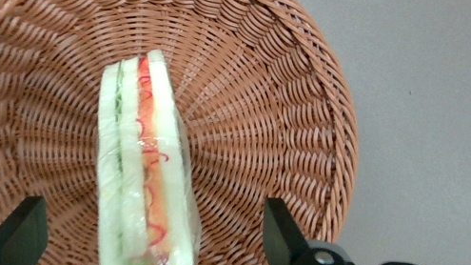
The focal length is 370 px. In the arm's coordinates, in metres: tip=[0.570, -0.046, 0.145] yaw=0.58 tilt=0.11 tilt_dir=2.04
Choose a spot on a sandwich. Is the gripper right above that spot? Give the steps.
Sandwich: pixel (146, 166)
Spot straight below the gripper: (162, 173)
Gap right in the image: about -0.009 m
Gap up in the image: about 0.004 m
Image right, in the arm's axes = (cos(yaw), sin(yaw)) = (cos(0.58), sin(0.58)) = (0.836, 0.548)
Image up, in the arm's axes = (-sin(yaw), cos(yaw)) = (-0.548, 0.836)
Move = gap right * image right + gap up * image up = -0.009 * (0.836, 0.548) + 0.004 * (-0.548, 0.836) = (-0.010, -0.002) m
Target = tip + move = (0.570, -0.046) + (-0.010, -0.002) = (0.560, -0.048) m
Distance to move = sqrt((-0.010)^2 + (-0.002)^2) = 0.010 m
Lined up (within 0.02 m)? 0.010 < 0.02, so yes
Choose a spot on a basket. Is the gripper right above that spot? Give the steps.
Basket: pixel (278, 42)
Spot straight below the gripper: (162, 173)
Gap right in the image: about 0.081 m
Gap up in the image: about 0.077 m
Image right, in the arm's axes = (cos(yaw), sin(yaw)) = (cos(0.58), sin(0.58)) = (0.836, 0.548)
Image up, in the arm's axes = (-sin(yaw), cos(yaw)) = (-0.548, 0.836)
Move = gap right * image right + gap up * image up = 0.081 * (0.836, 0.548) + 0.077 * (-0.548, 0.836) = (0.026, 0.109) m
Target = tip + move = (0.570, -0.046) + (0.026, 0.109) = (0.596, 0.063) m
Distance to move = sqrt(0.026^2 + 0.109^2) = 0.112 m
Lined up (within 0.02 m)? 0.112 >= 0.02, so no
